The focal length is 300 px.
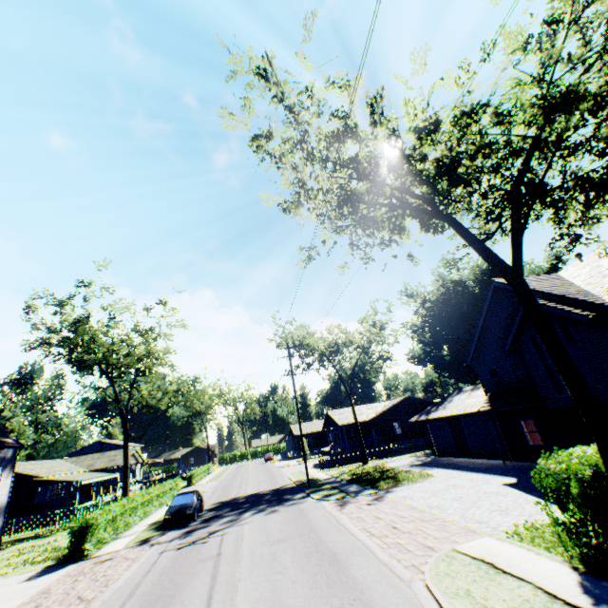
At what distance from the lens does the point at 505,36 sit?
31.0ft

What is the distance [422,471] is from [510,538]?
14949mm

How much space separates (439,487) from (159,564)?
14247mm

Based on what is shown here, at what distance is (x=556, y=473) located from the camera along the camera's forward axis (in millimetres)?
7734

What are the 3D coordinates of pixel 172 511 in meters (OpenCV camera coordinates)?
(-8.30, 13.10, 19.19)

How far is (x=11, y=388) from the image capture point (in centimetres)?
6844

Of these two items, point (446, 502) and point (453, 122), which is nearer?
point (453, 122)

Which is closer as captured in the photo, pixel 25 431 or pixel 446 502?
pixel 446 502

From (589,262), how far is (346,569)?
2190 centimetres

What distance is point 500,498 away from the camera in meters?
13.2

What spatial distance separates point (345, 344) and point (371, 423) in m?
14.2

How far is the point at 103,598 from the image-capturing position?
1012 cm

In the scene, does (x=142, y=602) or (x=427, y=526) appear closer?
(x=142, y=602)

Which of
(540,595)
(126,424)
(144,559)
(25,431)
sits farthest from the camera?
(25,431)

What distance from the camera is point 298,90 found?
10391mm

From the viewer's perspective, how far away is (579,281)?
720 inches

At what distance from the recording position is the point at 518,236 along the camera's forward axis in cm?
995

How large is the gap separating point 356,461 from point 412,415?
12570 mm

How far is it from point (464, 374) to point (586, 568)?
47527 mm

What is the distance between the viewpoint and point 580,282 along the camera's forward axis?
18.0 m

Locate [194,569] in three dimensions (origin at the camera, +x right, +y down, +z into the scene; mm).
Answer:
(-4089, 9894, 11328)

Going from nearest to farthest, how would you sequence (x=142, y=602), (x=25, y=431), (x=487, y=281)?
(x=142, y=602), (x=487, y=281), (x=25, y=431)

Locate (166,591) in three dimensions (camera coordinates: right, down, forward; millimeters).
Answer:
(-4445, 9305, 9844)
